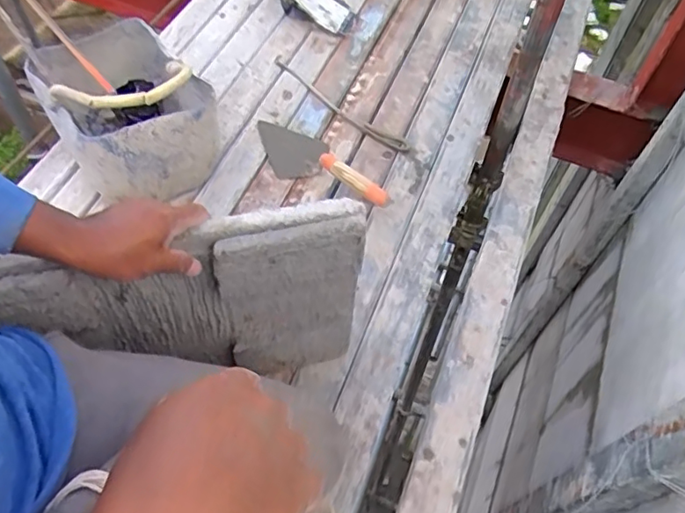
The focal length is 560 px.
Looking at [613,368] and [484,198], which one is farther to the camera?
[484,198]

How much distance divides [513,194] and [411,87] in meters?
0.374

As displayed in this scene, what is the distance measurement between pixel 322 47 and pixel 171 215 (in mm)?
958

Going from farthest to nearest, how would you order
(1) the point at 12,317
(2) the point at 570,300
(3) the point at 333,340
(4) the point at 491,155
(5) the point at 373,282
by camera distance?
(2) the point at 570,300
(4) the point at 491,155
(5) the point at 373,282
(3) the point at 333,340
(1) the point at 12,317

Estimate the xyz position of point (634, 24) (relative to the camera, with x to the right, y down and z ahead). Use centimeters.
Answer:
(105.4, -84.0, 204.0)

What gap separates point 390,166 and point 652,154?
596 mm

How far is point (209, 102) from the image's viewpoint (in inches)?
38.26

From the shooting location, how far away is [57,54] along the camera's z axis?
43.59 inches

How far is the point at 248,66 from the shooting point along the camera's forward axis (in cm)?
135.4

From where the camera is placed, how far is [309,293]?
784 millimetres

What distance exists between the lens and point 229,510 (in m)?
0.227

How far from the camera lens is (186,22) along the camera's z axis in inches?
58.21

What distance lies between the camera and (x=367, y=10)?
4.879ft

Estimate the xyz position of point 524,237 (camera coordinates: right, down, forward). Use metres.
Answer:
(0.350, -0.036, 1.086)

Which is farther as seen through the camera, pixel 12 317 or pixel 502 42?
pixel 502 42

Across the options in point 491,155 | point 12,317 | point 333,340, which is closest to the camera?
point 12,317

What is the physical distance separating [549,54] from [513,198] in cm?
50.0

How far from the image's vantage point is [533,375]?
180.9cm

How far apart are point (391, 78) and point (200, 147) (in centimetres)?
57.2

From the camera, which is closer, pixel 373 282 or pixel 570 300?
pixel 373 282

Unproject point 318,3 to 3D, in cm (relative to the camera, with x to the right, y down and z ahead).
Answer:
(-6.2, -65.9, 146.7)

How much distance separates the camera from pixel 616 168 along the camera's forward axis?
59.37 inches

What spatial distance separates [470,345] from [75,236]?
65.0 centimetres
